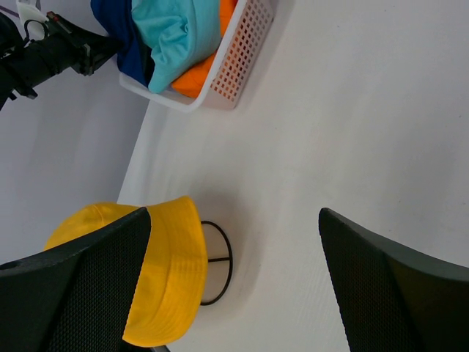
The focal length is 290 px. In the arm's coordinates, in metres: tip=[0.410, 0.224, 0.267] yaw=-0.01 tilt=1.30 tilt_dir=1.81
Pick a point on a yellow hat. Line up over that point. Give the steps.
Yellow hat: at (173, 275)
Spot straight below the gripper: (381, 243)
Offset right in the image ≈ -0.206 m
Offset up in the image ≈ -0.034 m
Image right, in the arm's axes = (cos(yaw), sin(yaw)) = (cos(-0.01), sin(-0.01)) = (1.000, -0.010)
Image up, in the arm's axes = (-sin(yaw), cos(yaw)) = (0.010, 1.000)
Move = offset right * image right + offset up * image up = -0.206 * (1.000, -0.010) + (-0.034) * (0.010, 1.000) = (-0.206, -0.032) m
New position = tip + move = (0.410, 0.224) + (-0.206, -0.032) = (0.204, 0.192) m
Length of the move = sqrt((-0.206)^2 + (-0.032)^2) = 0.208 m
Lined up to begin with (within 0.02 m)? 0.208 >= 0.02, so no
